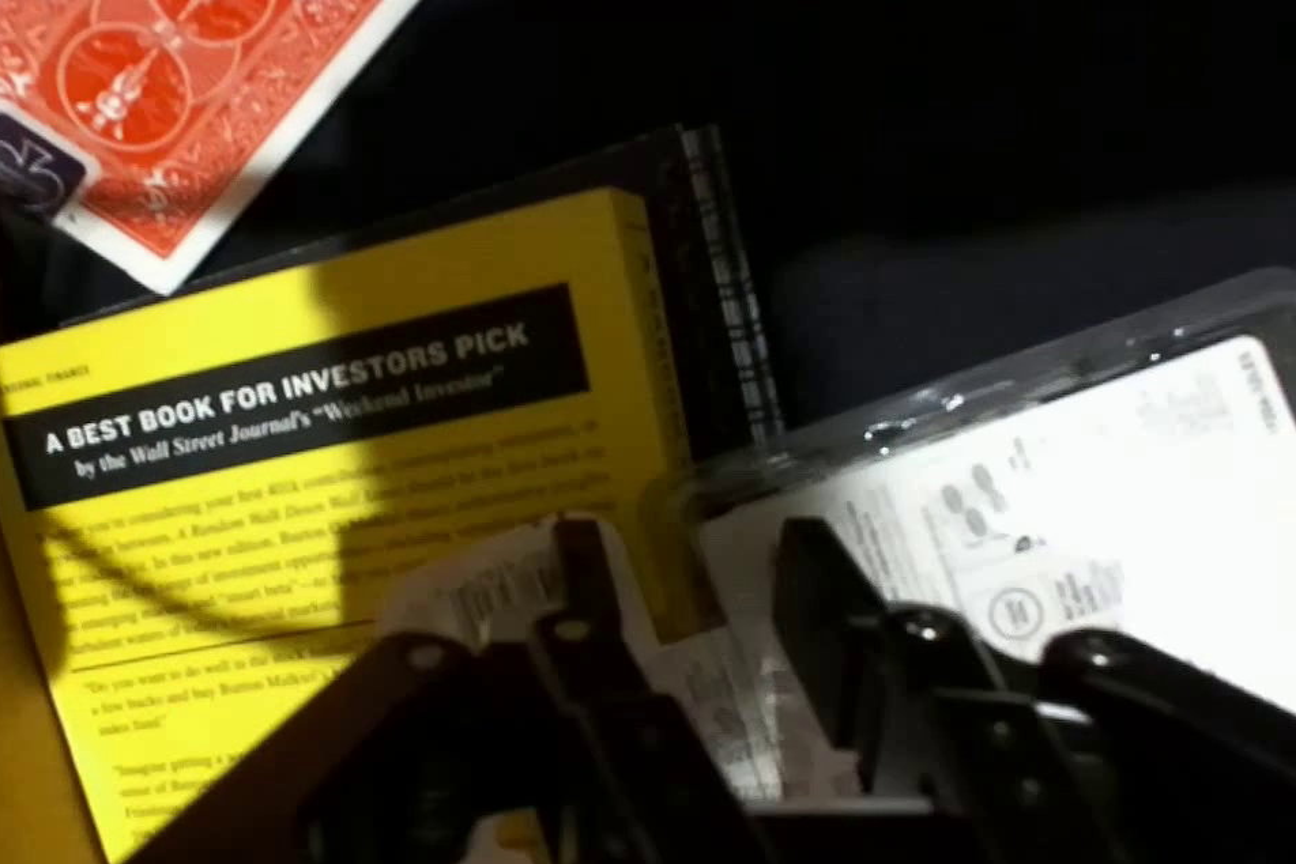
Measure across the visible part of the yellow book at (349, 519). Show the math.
Actual size ≈ 14.2 cm
Edges: (28, 614), (681, 422)
Size in the image = √((681 − 28)² + (614 − 422)²) = 681 px
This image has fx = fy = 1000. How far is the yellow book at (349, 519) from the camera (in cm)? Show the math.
Distance from the camera = focal length × actual size / size in the image = 1000 × 14.2 / 681 = 20.9 cm
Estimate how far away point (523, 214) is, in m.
0.18
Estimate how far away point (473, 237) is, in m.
0.18
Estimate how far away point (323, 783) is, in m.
0.10
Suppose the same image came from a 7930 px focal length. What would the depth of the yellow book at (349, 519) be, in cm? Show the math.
Distance from the camera = focal length × actual size / size in the image = 7930 × 14.2 / 681 = 165.4 cm
